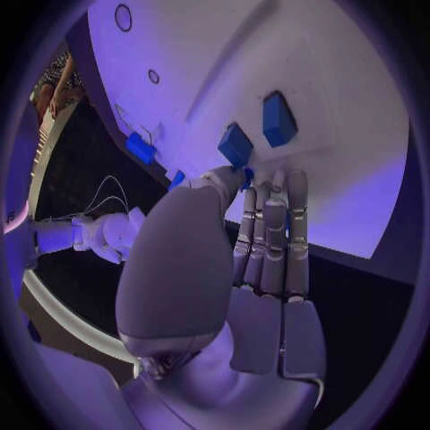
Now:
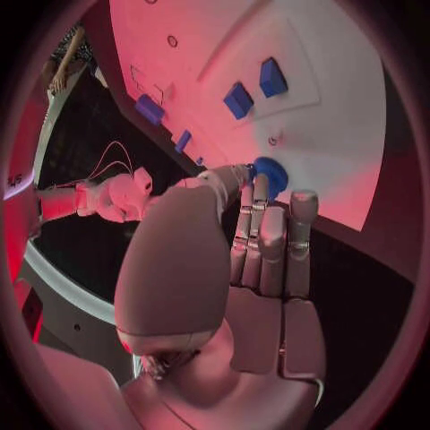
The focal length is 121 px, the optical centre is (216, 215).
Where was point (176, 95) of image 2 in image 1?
[165, 135]
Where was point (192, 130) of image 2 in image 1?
[185, 171]
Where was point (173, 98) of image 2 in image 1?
[163, 138]
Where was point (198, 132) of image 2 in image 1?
[192, 173]
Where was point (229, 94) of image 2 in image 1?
[225, 139]
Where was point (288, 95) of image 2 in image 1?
[297, 138]
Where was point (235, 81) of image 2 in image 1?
[230, 122]
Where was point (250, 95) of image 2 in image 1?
[249, 138]
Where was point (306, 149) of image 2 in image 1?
[315, 194]
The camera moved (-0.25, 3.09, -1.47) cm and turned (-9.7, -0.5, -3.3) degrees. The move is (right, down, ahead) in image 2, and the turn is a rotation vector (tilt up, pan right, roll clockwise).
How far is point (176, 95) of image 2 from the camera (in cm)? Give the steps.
In image 1: (165, 135)
Lens distortion: too large to triangulate
Estimated depth ≈ 15.6 cm
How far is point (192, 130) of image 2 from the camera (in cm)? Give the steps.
In image 1: (185, 171)
Lens distortion: too large to triangulate
Estimated depth ≈ 22.6 cm
